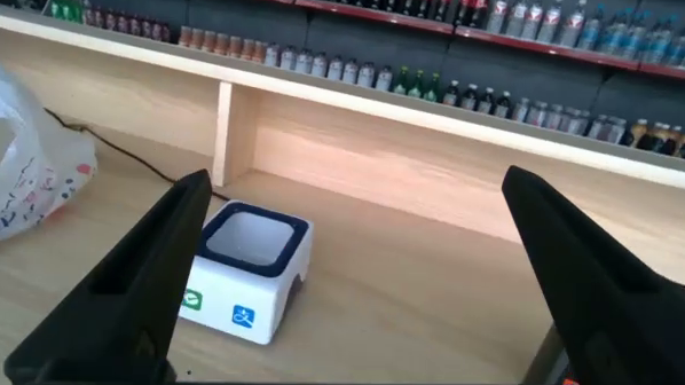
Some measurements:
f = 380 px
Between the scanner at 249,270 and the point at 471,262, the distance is 13 inches.
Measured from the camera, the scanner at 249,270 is 12 inches away.
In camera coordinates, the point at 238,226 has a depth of 14 inches.
